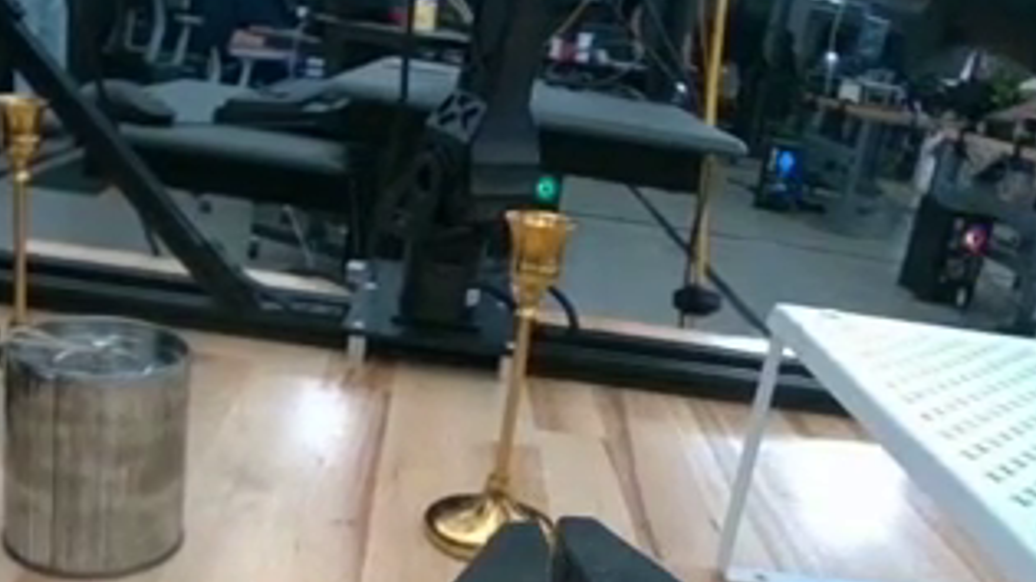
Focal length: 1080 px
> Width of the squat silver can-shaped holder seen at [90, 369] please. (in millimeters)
72 millimeters.
